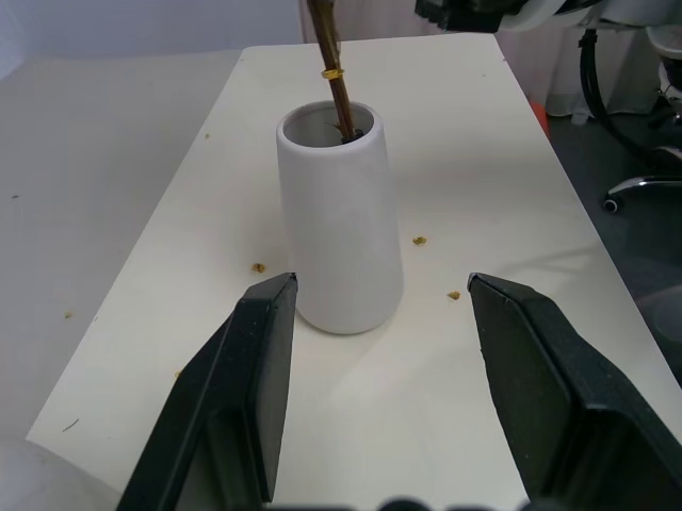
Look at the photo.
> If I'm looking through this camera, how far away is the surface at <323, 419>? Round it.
It's 22 centimeters away.
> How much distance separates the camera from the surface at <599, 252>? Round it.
30 centimeters from the camera.
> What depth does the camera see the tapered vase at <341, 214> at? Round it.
20 centimeters.
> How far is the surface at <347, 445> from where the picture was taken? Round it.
Roughly 21 centimeters from the viewpoint.
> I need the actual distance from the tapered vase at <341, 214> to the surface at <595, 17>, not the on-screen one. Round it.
Around 19 centimeters, point to point.
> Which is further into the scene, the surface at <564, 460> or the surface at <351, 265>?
The surface at <351, 265>, I'd say.
